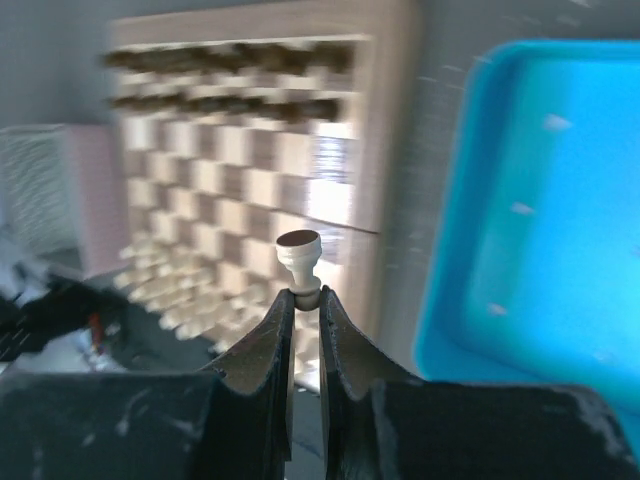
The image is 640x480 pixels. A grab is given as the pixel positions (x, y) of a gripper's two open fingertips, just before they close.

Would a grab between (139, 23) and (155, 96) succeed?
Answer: No

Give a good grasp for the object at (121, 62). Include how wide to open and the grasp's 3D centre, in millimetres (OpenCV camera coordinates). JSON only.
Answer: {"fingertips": [[122, 24], [136, 95]], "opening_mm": 60, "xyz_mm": [-170, -163, 345]}

